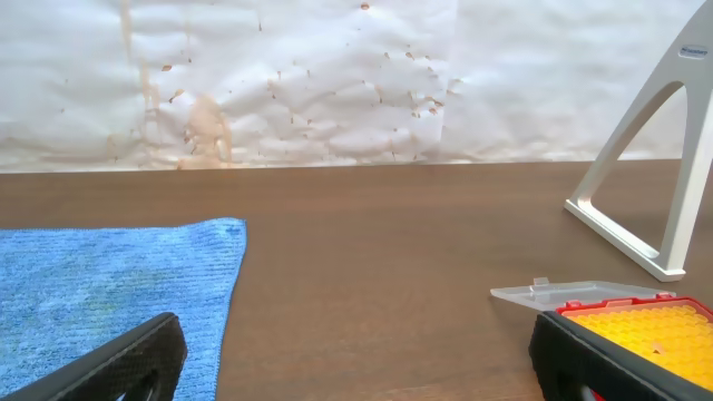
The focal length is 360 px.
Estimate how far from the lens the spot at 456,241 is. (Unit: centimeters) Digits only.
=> 44.0
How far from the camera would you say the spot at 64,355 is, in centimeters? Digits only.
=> 27.4
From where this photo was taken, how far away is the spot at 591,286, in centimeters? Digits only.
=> 37.1
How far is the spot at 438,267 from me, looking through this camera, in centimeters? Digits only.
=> 39.4
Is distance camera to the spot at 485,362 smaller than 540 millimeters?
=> yes
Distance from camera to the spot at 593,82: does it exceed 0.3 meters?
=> yes
